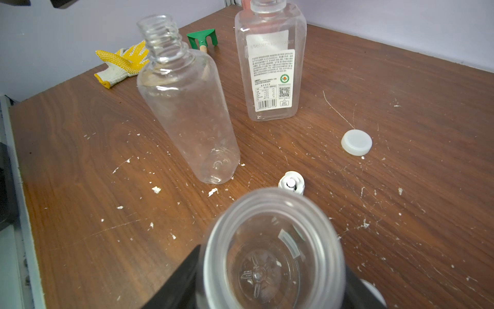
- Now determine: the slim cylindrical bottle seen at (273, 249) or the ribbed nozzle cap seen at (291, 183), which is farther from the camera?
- The ribbed nozzle cap
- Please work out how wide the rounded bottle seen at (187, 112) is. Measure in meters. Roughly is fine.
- 0.07 m
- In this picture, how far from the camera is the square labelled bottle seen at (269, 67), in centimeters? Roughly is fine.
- 24 cm
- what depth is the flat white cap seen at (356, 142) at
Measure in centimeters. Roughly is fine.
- 27 cm
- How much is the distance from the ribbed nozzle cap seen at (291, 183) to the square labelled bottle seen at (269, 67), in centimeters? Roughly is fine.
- 15 cm
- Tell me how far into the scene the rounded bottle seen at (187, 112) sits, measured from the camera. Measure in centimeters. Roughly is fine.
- 16 cm
